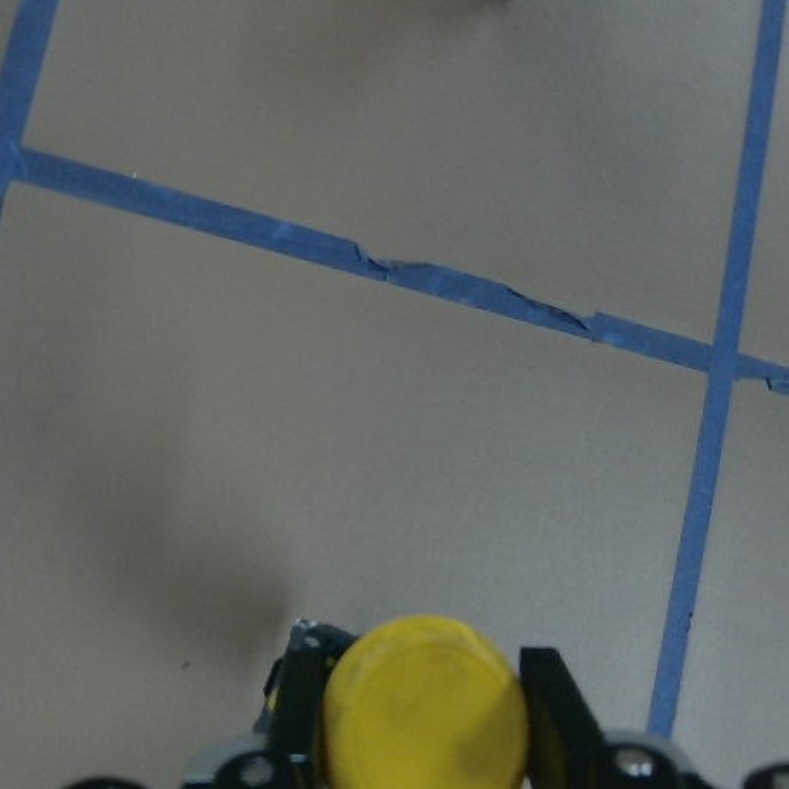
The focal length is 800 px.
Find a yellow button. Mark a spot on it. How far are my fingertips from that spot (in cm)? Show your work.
Where the fingertips would meet: at (419, 698), depth ≈ 16.0 cm
Yellow button: at (423, 706), depth ≈ 14.2 cm
Ahead = object depth − fingertip depth = 14.2 − 16.0 = -1.8 cm
Right of the fingertips ≈ -0.1 cm
Down from the fingertips ≈ -0.5 cm
Straight-line distance = √(ahead² + right² + down²) = √((-1.8)² + (-0.1)² + (-0.5)²) = 1.9 cm
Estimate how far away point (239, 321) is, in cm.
23.7
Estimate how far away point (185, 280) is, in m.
0.234
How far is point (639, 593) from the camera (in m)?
0.266
